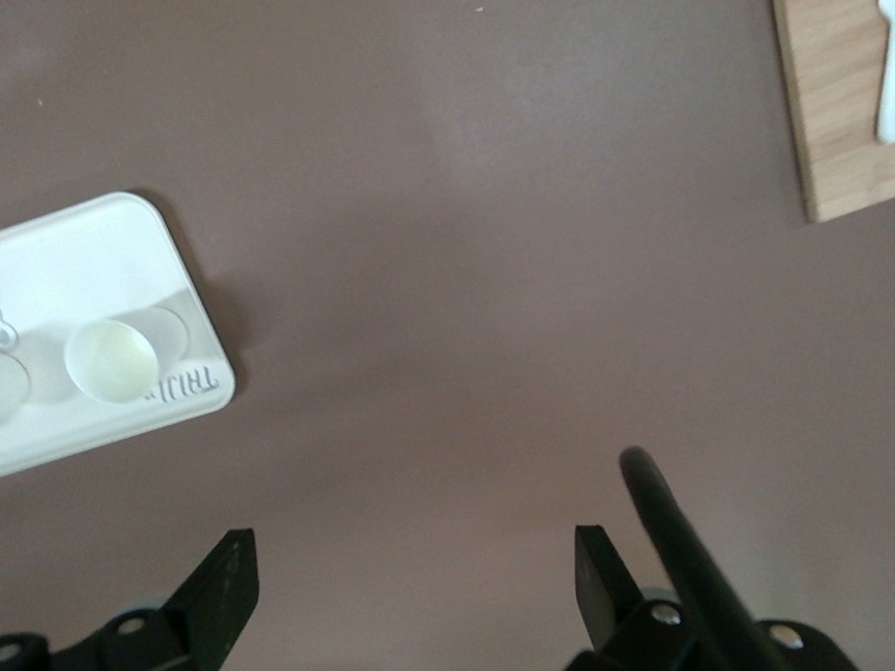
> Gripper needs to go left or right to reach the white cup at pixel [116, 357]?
left
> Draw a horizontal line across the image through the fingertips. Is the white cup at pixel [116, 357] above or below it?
Above.
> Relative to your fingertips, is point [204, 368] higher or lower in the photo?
Higher.
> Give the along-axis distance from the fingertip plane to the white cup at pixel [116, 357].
31.8 centimeters forward.
